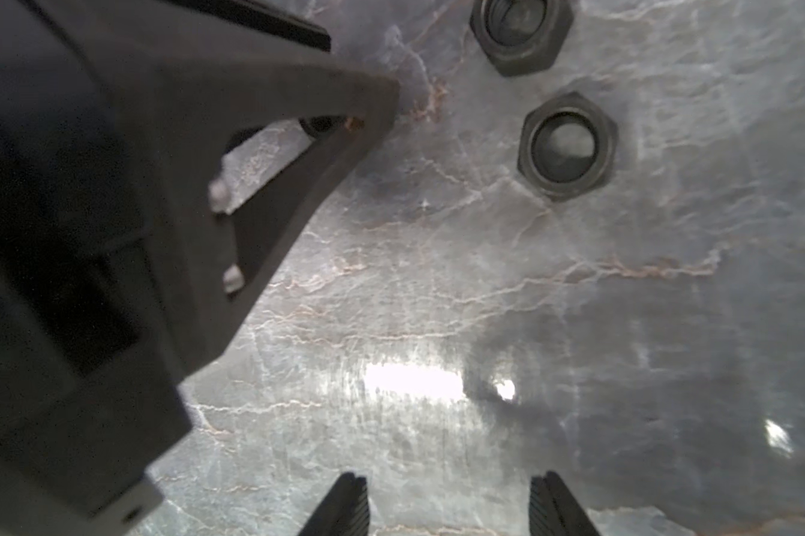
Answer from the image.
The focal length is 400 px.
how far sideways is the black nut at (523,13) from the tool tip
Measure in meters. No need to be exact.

right 0.02

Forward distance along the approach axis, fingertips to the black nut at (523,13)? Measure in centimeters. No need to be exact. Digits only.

5

